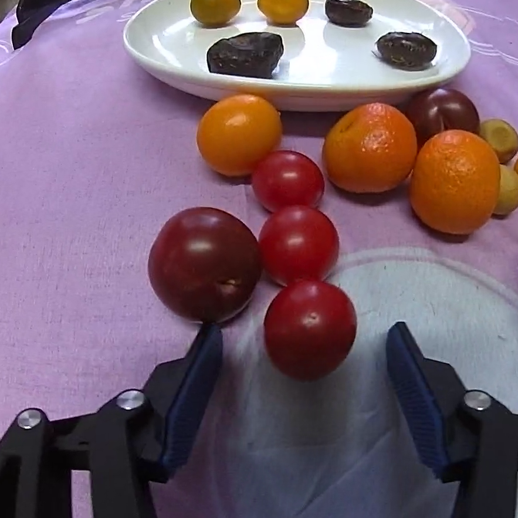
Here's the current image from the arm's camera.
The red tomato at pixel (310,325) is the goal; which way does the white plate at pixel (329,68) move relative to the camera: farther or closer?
closer
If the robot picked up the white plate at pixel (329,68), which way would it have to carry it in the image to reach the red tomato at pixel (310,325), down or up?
down
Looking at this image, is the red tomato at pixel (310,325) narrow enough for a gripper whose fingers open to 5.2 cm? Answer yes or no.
yes
